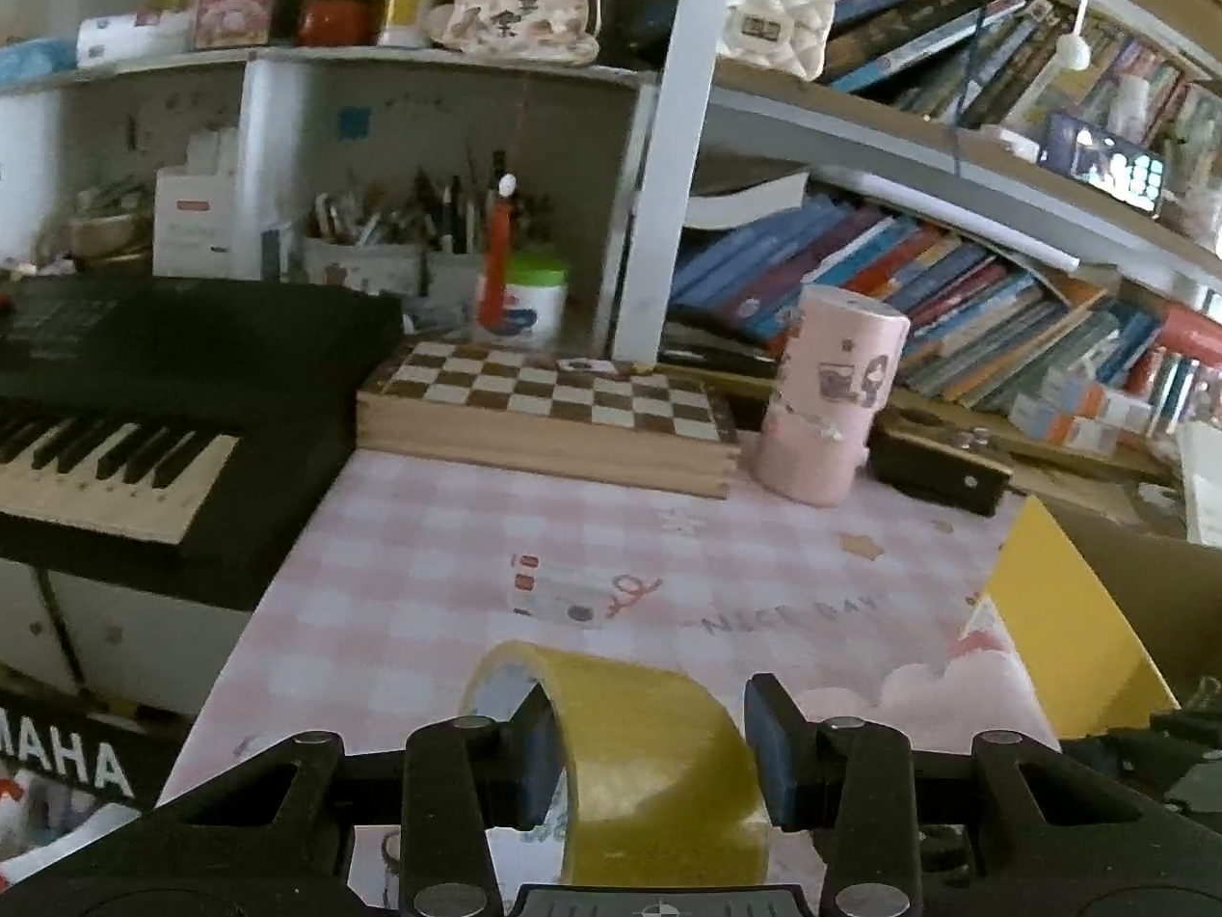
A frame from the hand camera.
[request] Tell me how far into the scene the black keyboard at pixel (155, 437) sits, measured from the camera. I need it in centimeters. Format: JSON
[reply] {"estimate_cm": 42.5}
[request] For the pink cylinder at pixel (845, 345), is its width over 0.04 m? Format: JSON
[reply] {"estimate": true}
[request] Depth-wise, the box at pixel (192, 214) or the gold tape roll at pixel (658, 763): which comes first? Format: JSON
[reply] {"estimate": "gold tape roll"}
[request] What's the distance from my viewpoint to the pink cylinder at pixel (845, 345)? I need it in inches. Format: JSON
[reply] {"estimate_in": 20.1}
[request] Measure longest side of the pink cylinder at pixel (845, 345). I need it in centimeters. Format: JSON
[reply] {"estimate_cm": 16.7}
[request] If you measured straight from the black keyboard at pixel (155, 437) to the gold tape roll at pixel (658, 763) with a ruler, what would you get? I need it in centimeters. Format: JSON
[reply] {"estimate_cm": 49.2}
